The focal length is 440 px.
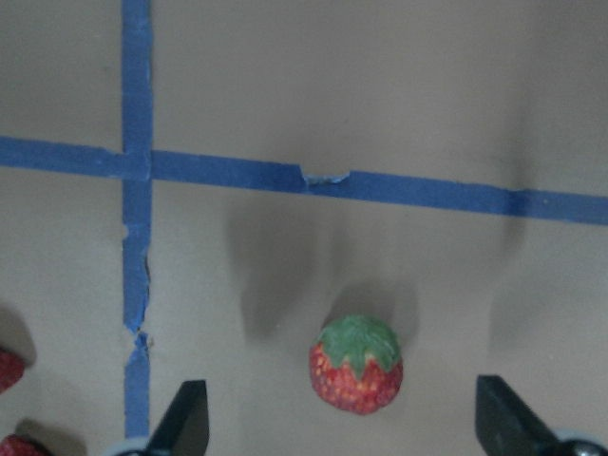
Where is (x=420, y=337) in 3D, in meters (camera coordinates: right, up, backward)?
(0.043, -0.041, -0.165)

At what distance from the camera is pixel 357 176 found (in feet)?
0.481

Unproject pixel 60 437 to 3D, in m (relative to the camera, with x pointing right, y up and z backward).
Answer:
(-0.100, -0.085, -0.178)

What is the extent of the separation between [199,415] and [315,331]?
51 millimetres

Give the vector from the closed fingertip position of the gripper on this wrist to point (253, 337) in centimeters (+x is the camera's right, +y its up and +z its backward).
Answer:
(-3.2, 1.7, -0.4)

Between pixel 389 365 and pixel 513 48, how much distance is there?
0.353 ft

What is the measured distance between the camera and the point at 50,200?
14.9 centimetres

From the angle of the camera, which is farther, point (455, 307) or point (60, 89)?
point (455, 307)

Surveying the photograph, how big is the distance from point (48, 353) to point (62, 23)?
0.117 metres

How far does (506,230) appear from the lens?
0.499ft

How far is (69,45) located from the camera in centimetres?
13.4

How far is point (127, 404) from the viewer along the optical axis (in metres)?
0.173

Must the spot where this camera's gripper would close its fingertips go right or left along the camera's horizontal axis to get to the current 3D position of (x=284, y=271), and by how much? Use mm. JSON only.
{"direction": "left", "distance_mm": 20}

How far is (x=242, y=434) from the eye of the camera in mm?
178

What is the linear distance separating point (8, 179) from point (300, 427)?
140 millimetres

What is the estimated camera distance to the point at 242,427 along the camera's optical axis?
177 mm

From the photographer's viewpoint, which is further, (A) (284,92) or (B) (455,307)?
(B) (455,307)

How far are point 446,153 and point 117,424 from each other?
162 mm

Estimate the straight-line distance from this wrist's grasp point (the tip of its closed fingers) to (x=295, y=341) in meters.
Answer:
0.023

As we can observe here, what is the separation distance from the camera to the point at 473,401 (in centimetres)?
17.3

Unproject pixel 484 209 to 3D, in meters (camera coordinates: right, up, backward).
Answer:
(0.061, 0.007, -0.150)

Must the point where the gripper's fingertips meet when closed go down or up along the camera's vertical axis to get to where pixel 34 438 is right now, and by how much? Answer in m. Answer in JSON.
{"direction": "down", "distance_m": 0.027}

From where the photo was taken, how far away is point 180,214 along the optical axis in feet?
0.493

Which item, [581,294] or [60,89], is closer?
[60,89]

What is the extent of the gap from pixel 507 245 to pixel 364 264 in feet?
0.165
